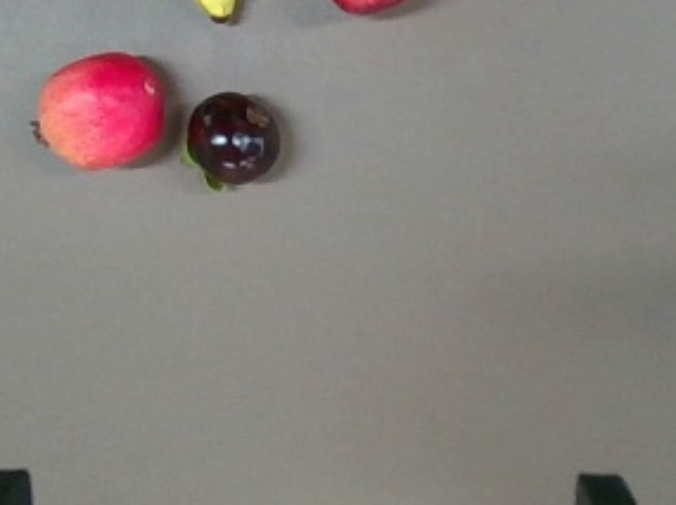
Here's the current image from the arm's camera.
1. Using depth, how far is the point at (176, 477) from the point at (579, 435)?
Around 28.9 cm
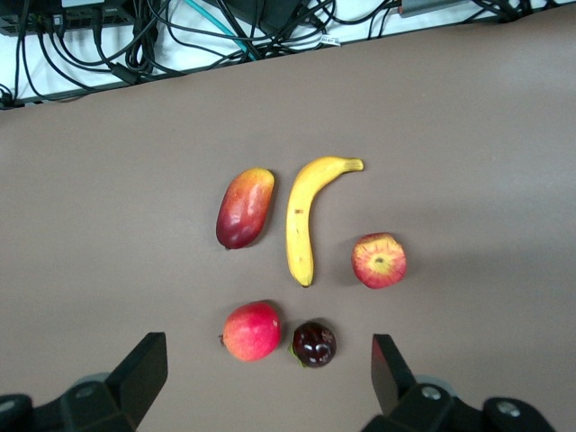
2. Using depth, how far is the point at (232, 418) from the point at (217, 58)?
Around 55.3 cm
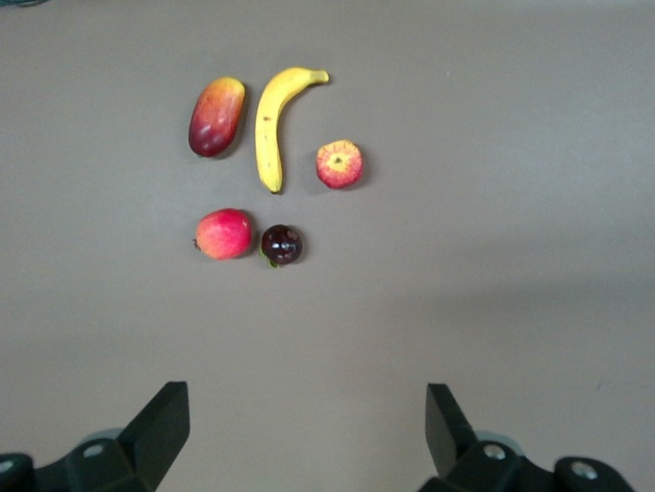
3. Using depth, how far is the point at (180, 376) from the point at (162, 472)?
Around 59.3 cm
